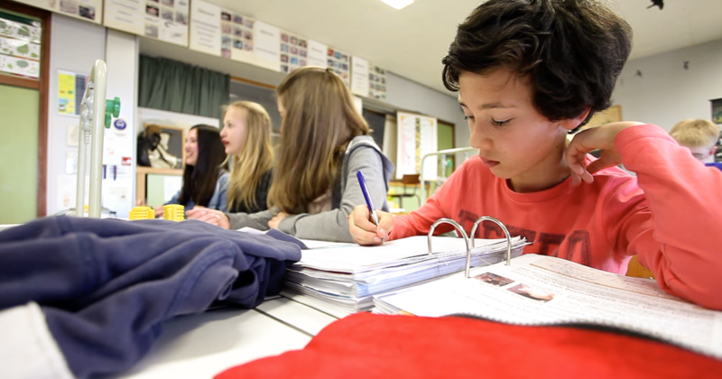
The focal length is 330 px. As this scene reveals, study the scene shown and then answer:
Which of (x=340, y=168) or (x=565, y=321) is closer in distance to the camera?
(x=565, y=321)

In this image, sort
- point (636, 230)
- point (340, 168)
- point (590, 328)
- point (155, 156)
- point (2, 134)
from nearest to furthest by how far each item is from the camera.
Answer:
point (590, 328), point (636, 230), point (340, 168), point (2, 134), point (155, 156)

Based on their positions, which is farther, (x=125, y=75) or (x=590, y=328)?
(x=125, y=75)

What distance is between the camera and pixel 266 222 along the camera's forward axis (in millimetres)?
1239

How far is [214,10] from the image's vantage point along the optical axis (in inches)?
121

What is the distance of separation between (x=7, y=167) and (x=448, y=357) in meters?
3.21

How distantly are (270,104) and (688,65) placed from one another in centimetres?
481

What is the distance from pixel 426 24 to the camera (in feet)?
11.6

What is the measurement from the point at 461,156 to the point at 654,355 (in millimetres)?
6513

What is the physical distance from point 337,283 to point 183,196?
178 cm

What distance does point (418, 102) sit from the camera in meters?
5.23

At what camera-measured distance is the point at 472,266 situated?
0.49 m

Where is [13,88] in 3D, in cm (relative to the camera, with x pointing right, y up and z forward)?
(-236, 68, 228)

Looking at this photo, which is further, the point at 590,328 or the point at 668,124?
the point at 668,124

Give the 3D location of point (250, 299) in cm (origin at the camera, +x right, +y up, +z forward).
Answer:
(-12, -12, 36)

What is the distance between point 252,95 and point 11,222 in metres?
2.44

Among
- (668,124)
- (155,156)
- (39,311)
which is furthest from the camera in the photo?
(668,124)

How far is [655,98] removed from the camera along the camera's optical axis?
394cm

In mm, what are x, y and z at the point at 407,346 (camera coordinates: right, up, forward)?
(32, -109, 232)

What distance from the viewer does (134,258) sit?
26 cm

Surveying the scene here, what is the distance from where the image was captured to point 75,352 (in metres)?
0.20

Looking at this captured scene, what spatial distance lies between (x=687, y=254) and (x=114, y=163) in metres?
3.18

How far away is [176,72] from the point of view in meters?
3.38
